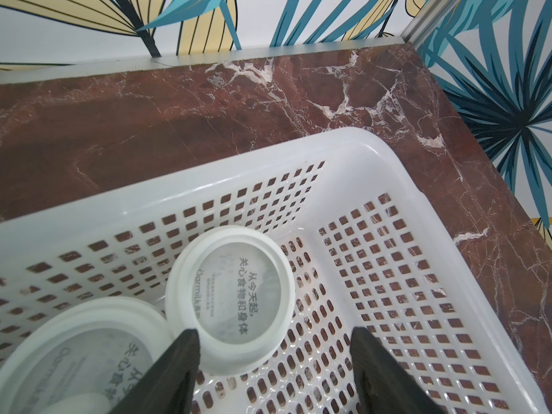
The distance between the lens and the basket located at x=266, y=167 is 13.2 cm.
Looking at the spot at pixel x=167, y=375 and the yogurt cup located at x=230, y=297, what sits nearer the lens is the spot at pixel x=167, y=375.
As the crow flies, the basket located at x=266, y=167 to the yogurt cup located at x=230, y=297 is 7.1 cm.
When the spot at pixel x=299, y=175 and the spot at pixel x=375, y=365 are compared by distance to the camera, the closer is the spot at pixel x=375, y=365.
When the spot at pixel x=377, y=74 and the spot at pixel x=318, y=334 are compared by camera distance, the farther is the spot at pixel x=377, y=74.
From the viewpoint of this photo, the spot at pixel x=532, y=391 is 14.6 cm away.
